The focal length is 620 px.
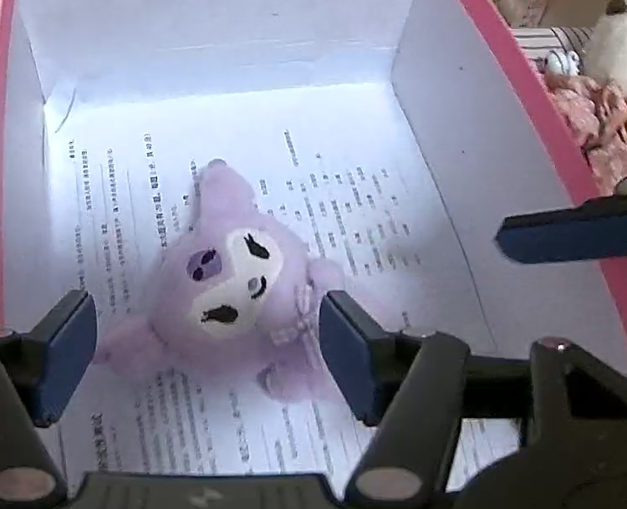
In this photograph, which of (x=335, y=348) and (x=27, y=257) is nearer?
(x=335, y=348)

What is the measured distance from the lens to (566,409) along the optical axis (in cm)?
8.0

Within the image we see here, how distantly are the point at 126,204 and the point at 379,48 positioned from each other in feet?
0.528

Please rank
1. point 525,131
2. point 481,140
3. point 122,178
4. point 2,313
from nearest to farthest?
point 2,313
point 525,131
point 481,140
point 122,178

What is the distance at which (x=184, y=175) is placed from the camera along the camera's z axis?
31.0 cm

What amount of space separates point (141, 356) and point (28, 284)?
0.055m

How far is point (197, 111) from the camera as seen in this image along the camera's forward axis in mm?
328

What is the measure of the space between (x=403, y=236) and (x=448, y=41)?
0.325ft

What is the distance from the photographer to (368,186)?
0.326m

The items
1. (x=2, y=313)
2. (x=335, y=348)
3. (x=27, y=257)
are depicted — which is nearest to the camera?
(x=335, y=348)

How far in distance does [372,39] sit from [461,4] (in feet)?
0.226

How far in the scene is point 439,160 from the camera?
0.321 m

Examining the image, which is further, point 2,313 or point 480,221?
point 480,221

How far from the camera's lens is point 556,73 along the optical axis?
377 millimetres

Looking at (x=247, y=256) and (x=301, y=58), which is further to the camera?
(x=301, y=58)

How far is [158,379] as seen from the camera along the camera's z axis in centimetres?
26.2

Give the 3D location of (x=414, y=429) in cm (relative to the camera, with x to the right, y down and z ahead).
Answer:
(1.4, 2.3, 7.9)

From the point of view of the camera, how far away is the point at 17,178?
0.687 ft

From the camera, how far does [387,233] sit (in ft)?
1.034

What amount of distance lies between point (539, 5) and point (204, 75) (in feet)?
3.802

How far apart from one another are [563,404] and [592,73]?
0.351 meters

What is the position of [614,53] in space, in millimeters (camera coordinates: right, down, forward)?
(198, -118, 353)

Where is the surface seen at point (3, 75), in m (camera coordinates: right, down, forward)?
(-0.112, -0.064, 0.201)
